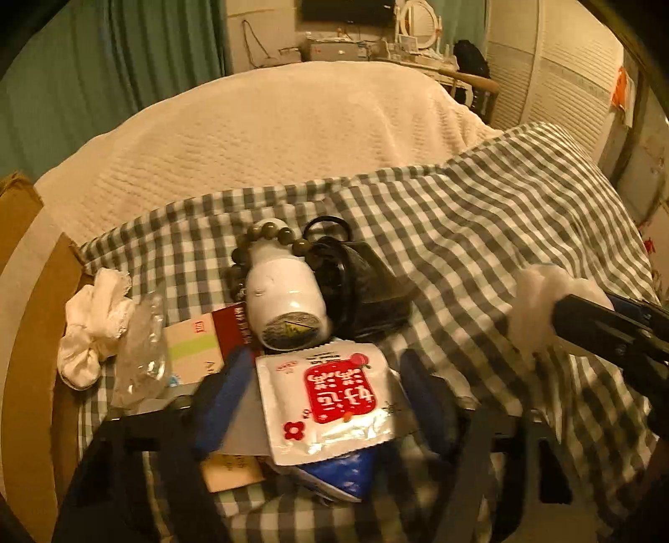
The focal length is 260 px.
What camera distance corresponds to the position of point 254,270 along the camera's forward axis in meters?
0.140

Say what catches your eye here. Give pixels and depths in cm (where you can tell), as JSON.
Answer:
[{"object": "cardboard box", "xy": [25, 334]}, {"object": "red-and-white sachet", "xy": [330, 396], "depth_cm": 9.8}, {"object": "checked blanket", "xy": [480, 233], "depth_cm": 16.6}]

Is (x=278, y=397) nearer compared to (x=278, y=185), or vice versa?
(x=278, y=397)

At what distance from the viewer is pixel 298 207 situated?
0.207 metres

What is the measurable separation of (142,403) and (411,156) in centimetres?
33.1

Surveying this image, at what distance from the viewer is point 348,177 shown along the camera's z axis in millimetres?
224

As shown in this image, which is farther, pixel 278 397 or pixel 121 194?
pixel 121 194

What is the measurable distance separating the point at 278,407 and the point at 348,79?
0.448m

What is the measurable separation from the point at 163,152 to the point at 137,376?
25.3 cm

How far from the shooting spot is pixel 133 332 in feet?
0.422

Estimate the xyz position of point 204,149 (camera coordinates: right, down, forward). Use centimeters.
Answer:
(-12.9, -14.8, 22.9)

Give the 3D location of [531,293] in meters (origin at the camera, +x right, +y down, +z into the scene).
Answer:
(0.092, 0.003, 0.087)

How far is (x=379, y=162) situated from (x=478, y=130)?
22.3cm

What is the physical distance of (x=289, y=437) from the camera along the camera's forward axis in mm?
83

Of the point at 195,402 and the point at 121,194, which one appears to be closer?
the point at 195,402

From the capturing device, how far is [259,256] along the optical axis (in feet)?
0.507

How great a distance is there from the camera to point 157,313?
5.13 inches

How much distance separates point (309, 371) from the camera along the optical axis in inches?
4.25
